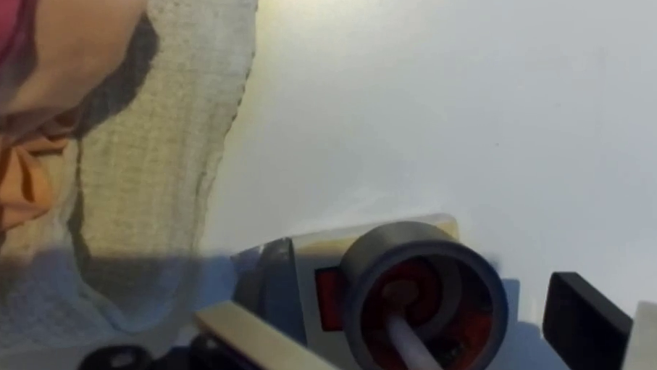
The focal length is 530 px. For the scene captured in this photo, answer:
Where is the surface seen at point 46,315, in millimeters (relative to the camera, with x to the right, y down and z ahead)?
(-84, 39, 153)

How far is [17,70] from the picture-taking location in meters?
0.12

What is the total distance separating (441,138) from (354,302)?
6.7 centimetres

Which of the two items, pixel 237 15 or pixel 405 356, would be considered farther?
pixel 237 15

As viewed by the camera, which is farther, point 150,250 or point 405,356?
point 150,250

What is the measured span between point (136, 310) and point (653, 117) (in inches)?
7.28

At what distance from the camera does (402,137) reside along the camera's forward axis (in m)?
0.18

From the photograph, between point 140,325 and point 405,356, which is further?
point 140,325

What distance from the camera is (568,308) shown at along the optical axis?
150 mm

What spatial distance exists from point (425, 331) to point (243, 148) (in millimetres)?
85

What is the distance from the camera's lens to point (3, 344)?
158mm

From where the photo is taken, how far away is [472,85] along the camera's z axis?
18.1 cm

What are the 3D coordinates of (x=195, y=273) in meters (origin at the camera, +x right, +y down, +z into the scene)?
(-0.045, 0.030, 0.177)

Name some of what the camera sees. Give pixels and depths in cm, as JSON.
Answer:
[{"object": "end peg", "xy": [415, 350], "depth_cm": 14.0}]

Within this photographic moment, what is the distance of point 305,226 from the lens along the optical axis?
180 mm

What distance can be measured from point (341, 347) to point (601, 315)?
7.8 centimetres

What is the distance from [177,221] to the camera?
17.2cm

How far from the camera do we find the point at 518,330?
0.19 meters
